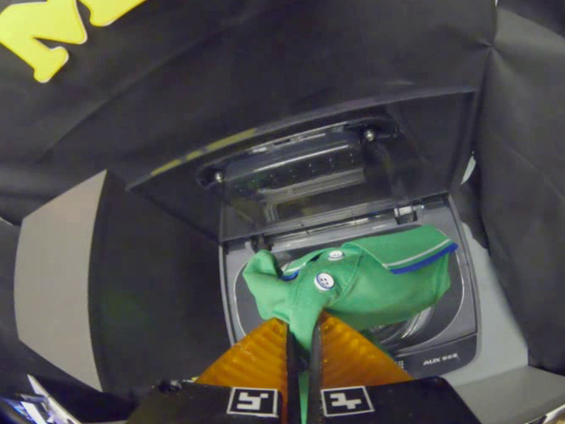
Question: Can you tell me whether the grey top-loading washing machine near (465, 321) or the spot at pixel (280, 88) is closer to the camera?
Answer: grey top-loading washing machine near (465, 321)

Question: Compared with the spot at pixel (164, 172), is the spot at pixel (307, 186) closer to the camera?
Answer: Nope.

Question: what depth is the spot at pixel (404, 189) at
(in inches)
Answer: 13.1

